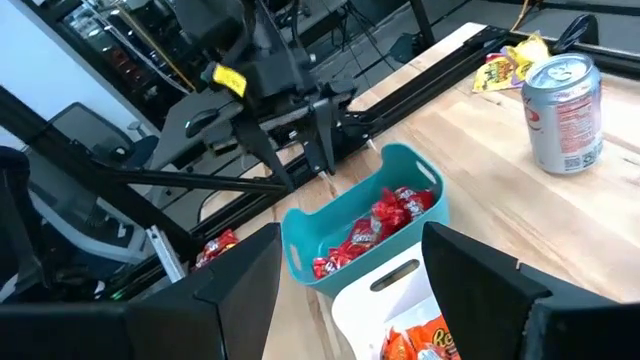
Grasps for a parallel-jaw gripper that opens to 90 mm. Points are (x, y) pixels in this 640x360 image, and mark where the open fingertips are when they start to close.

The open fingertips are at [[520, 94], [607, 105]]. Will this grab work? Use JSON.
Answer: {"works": true}

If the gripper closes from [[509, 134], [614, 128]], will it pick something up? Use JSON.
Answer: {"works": false, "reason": "misses"}

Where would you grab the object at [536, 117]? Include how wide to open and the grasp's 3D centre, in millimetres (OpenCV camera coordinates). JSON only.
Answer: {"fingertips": [[512, 107], [616, 87]], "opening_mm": 87, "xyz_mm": [241, -85, 332]}

